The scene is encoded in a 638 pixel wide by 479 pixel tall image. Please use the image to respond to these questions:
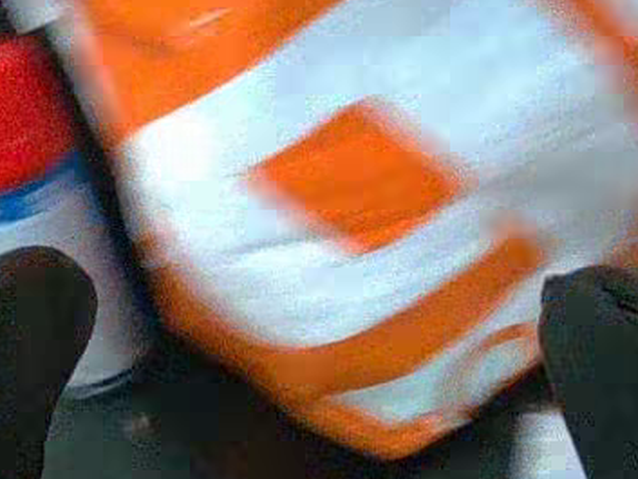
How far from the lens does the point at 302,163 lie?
0.265m

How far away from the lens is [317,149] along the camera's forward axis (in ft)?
0.865

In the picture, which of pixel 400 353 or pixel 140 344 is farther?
pixel 140 344

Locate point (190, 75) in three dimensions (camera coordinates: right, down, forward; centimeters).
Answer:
(-4.4, -5.5, 24.6)

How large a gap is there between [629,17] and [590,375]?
238mm

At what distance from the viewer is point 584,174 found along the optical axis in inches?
12.55

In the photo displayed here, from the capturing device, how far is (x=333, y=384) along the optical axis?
1.081 feet

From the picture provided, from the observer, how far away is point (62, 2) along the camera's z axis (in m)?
0.245

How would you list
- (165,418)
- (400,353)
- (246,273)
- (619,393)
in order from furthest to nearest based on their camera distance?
(165,418), (400,353), (246,273), (619,393)

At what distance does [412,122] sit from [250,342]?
0.119m

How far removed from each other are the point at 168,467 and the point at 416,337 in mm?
167

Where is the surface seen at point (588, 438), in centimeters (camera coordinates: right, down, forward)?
(3.2, 2.4, 9.2)

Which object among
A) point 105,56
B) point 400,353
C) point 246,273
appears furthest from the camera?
point 400,353

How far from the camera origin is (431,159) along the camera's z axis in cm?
28.0

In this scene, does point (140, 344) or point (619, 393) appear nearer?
point (619, 393)

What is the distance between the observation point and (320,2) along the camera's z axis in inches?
9.34

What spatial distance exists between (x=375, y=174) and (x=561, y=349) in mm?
179

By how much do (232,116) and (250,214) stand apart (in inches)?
1.57

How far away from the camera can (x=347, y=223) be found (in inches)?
11.14

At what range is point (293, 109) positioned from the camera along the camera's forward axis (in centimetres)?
25.5

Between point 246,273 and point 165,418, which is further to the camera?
point 165,418

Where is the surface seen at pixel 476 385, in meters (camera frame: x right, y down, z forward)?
(0.074, 0.070, 0.360)

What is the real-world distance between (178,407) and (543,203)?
23.5cm
